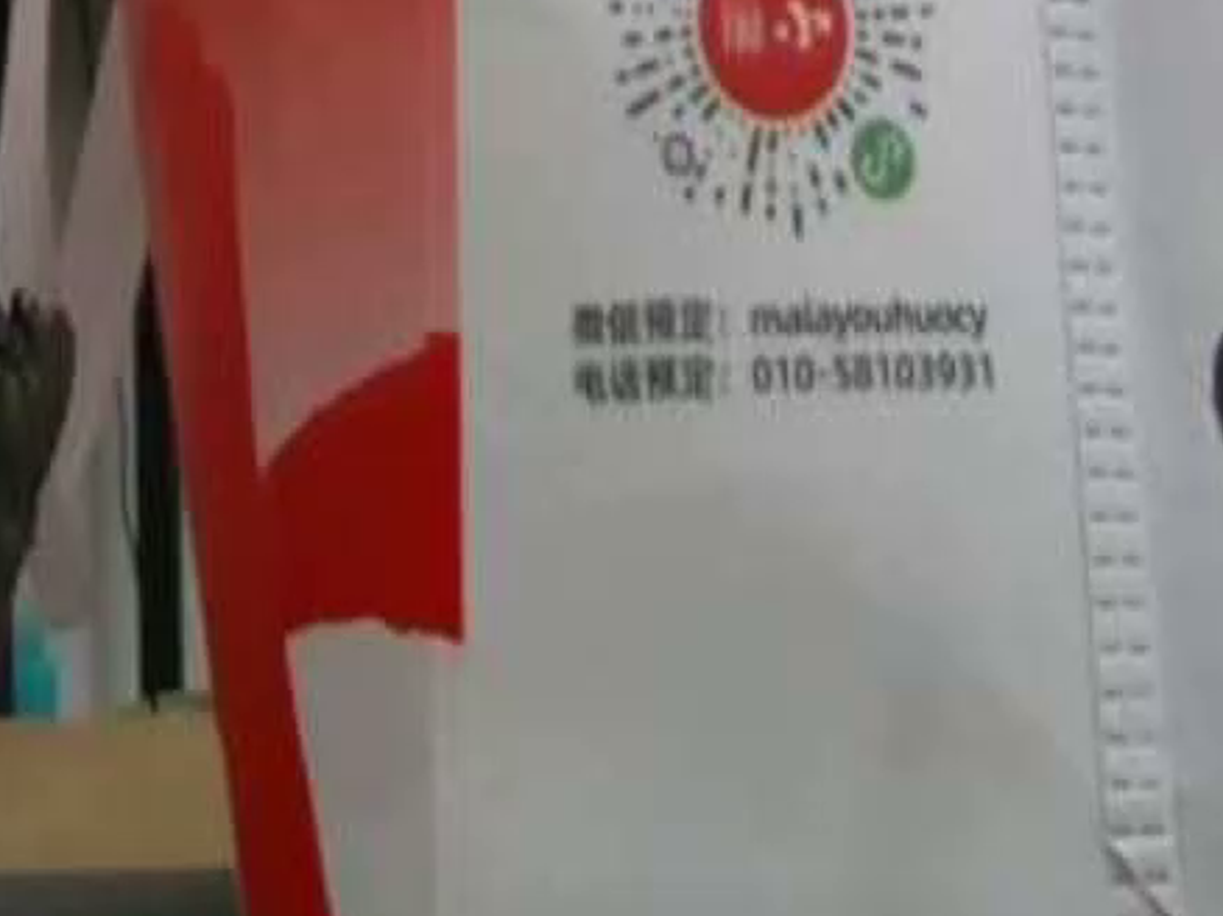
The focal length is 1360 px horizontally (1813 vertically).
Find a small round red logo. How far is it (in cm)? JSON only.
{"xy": [772, 34], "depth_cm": 19.1}
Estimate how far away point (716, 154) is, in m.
0.19
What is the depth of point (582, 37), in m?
0.19
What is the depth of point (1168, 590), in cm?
18.1
